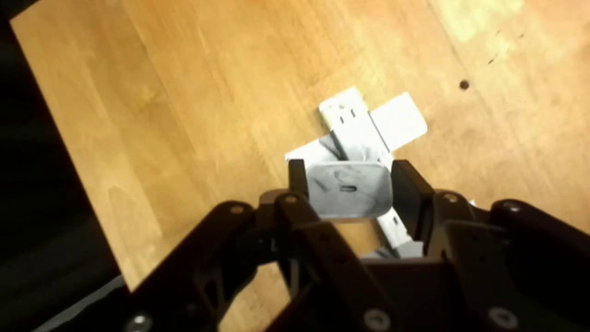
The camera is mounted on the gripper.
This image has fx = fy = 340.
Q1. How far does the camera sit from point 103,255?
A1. 42.3 centimeters

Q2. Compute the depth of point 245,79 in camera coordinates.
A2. 39.7 centimeters

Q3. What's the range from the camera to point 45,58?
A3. 44.1 centimeters

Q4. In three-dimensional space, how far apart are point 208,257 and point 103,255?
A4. 40.5 centimeters

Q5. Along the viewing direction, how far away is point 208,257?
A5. 9.2 centimeters

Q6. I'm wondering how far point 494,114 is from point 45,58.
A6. 54.7 centimeters

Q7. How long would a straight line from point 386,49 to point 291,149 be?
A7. 15.2 centimeters

